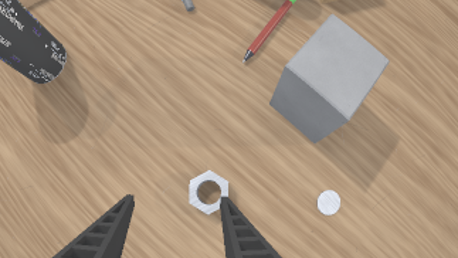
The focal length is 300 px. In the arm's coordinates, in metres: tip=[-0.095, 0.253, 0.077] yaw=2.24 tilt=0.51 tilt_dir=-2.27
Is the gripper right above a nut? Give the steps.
Nut: at (194, 190)
Spot straight below the gripper: (202, 200)
Offset right in the picture: about -0.005 m
Offset up in the picture: about 0.009 m
Picture right, in the arm's axes = (cos(yaw), sin(yaw)) = (cos(2.24), sin(2.24)) = (-0.620, 0.784)
Picture up, in the arm's axes = (-sin(yaw), cos(yaw)) = (-0.784, -0.620)
Move = offset right * picture right + offset up * picture up = -0.005 * (-0.620, 0.784) + 0.009 * (-0.784, -0.620) = (-0.004, -0.009) m
Target = tip + move = (-0.095, 0.253) + (-0.004, -0.009) = (-0.099, 0.244) m
Length of the move = sqrt((-0.004)^2 + (-0.009)^2) = 0.010 m
Lined up (within 0.02 m)? 0.010 < 0.02, so yes
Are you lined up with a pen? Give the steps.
Pen: at (270, 27)
Spot straight below the gripper: (202, 200)
Offset right in the picture: about 0.068 m
Offset up in the picture: about 0.165 m
Picture right, in the arm's axes = (cos(yaw), sin(yaw)) = (cos(2.24), sin(2.24)) = (-0.620, 0.784)
Picture up, in the arm's axes = (-sin(yaw), cos(yaw)) = (-0.784, -0.620)
Move = offset right * picture right + offset up * picture up = 0.068 * (-0.620, 0.784) + 0.165 * (-0.784, -0.620) = (-0.172, -0.049) m
Target = tip + move = (-0.095, 0.253) + (-0.172, -0.049) = (-0.267, 0.204) m
Length of the move = sqrt((-0.172)^2 + (-0.049)^2) = 0.179 m
Lined up (within 0.02 m)? 0.179 >= 0.02, so no
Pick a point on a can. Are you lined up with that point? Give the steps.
Can: at (7, 30)
Spot straight below the gripper: (202, 200)
Offset right in the picture: about -0.154 m
Offset up in the picture: about 0.128 m
Picture right, in the arm's axes = (cos(yaw), sin(yaw)) = (cos(2.24), sin(2.24)) = (-0.620, 0.784)
Picture up, in the arm's axes = (-sin(yaw), cos(yaw)) = (-0.784, -0.620)
Move = offset right * picture right + offset up * picture up = -0.154 * (-0.620, 0.784) + 0.128 * (-0.784, -0.620) = (-0.005, -0.200) m
Target = tip + move = (-0.095, 0.253) + (-0.005, -0.200) = (-0.100, 0.053) m
Length of the move = sqrt((-0.005)^2 + (-0.200)^2) = 0.200 m
Lined up (within 0.02 m)? 0.200 >= 0.02, so no
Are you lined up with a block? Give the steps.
Block: at (328, 80)
Spot straight below the gripper: (202, 200)
Offset right in the picture: about 0.090 m
Offset up in the picture: about 0.077 m
Picture right, in the arm's axes = (cos(yaw), sin(yaw)) = (cos(2.24), sin(2.24)) = (-0.620, 0.784)
Picture up, in the arm's axes = (-sin(yaw), cos(yaw)) = (-0.784, -0.620)
Move = offset right * picture right + offset up * picture up = 0.090 * (-0.620, 0.784) + 0.077 * (-0.784, -0.620) = (-0.116, 0.023) m
Target = tip + move = (-0.095, 0.253) + (-0.116, 0.023) = (-0.211, 0.276) m
Length of the move = sqrt((-0.116)^2 + 0.023^2) = 0.118 m
Lined up (within 0.02 m)? 0.118 >= 0.02, so no
